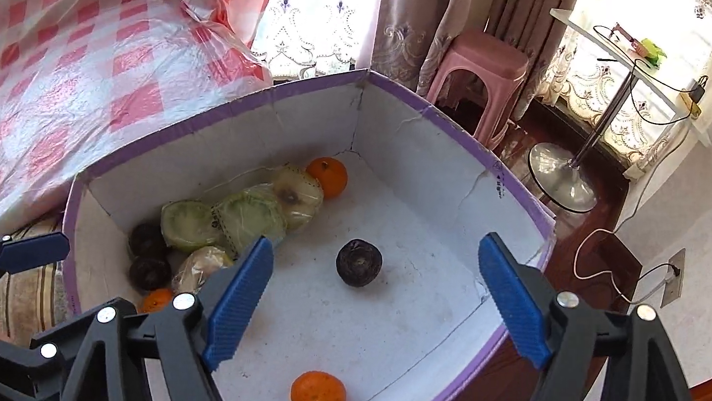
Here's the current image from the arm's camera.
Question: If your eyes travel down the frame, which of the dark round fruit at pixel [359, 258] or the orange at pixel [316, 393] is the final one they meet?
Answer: the orange

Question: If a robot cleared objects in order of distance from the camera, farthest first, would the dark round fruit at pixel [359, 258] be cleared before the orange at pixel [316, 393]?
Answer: yes

